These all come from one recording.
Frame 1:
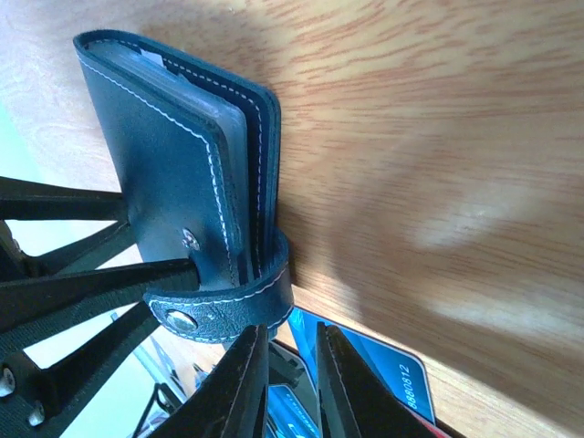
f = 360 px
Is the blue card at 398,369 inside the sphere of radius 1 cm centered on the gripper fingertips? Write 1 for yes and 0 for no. 0
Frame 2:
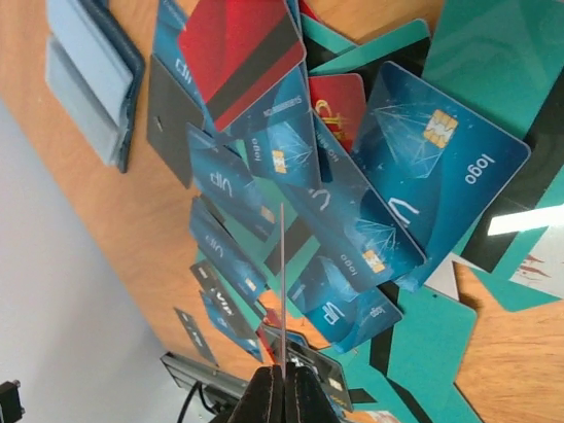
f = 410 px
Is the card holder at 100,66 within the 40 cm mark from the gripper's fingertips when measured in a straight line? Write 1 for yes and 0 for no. 1
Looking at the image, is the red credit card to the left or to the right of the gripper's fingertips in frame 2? right
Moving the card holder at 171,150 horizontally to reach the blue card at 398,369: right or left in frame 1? right
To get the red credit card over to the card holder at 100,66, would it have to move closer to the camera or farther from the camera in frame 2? farther
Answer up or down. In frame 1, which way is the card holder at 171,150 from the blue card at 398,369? up
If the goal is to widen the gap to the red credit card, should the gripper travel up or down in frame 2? down
